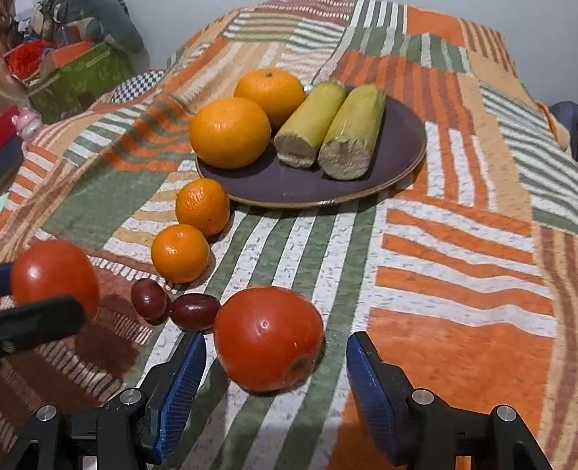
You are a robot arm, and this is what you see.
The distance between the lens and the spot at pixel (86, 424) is 0.055m.
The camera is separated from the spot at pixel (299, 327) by 0.107m.
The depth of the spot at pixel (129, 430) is 0.054m.
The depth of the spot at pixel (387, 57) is 0.353m.
